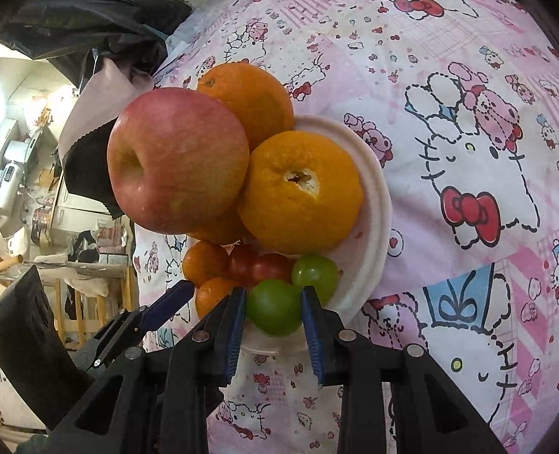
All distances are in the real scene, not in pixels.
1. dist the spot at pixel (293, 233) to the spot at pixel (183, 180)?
6.7 cm
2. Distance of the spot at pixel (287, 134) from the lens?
12.8 cm
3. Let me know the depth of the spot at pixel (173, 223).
10.0 cm
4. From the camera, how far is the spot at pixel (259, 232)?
13.9 cm
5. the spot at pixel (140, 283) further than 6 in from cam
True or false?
true
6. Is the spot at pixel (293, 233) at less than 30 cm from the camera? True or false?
true
